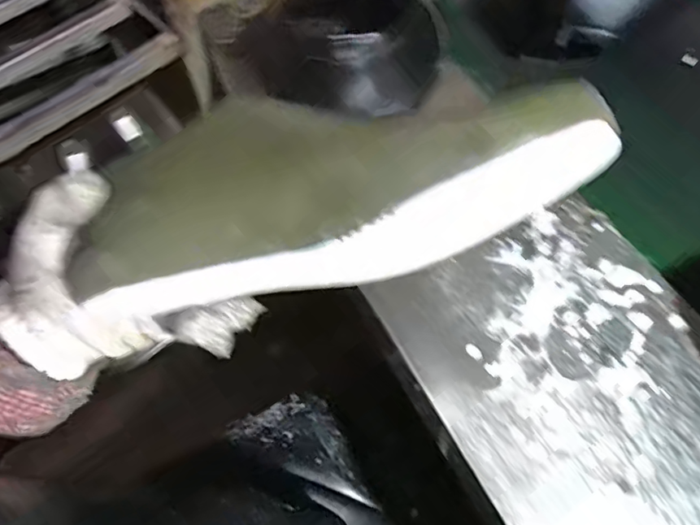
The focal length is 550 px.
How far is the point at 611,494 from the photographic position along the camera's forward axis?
36.3 centimetres

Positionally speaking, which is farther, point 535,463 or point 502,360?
point 502,360

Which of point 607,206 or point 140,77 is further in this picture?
point 607,206

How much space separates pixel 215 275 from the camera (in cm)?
28.3

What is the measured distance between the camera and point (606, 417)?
388 millimetres

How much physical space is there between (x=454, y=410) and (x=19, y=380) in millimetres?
278

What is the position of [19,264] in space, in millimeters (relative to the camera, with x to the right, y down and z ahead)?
(-184, 1, 309)

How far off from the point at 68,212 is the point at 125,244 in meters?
0.049

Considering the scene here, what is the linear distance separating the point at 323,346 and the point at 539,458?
36.0 centimetres

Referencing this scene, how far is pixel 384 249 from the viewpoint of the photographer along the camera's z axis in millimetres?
271

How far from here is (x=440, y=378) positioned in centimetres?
40.7

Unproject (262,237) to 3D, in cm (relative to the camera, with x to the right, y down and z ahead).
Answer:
(-4.1, -1.2, 26.0)

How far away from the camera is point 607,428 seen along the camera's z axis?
38.4cm

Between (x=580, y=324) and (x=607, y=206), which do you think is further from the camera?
(x=607, y=206)

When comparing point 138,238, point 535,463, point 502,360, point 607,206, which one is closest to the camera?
point 138,238

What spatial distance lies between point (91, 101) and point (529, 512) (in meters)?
0.557

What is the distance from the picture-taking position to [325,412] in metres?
0.614

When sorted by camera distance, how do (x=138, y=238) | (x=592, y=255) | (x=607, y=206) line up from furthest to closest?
(x=607, y=206)
(x=592, y=255)
(x=138, y=238)

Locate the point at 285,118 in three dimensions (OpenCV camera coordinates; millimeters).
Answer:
(-31, -69, 266)

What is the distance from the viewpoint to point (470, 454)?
1.252ft

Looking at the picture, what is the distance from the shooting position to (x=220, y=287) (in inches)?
11.79

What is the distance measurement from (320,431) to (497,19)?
636 mm

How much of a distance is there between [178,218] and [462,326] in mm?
240
